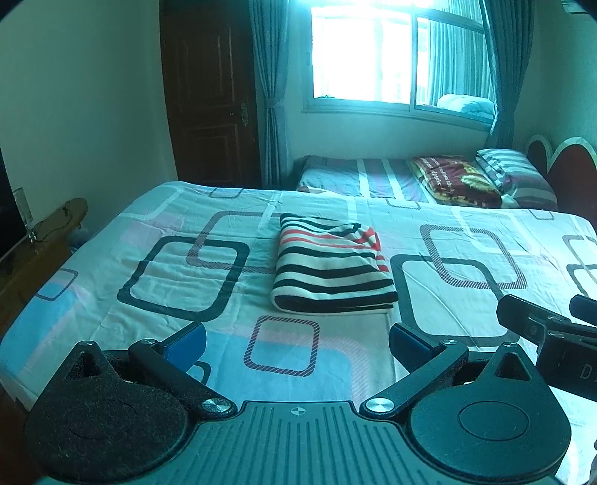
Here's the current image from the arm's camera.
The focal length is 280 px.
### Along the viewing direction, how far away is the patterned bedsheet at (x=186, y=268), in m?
0.59 m

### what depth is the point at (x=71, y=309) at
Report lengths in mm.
440 mm

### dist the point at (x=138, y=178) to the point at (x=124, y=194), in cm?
21 cm

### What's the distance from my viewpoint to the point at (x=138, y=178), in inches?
78 in

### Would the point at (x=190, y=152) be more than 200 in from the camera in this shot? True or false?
False

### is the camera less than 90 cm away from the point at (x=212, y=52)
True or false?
False

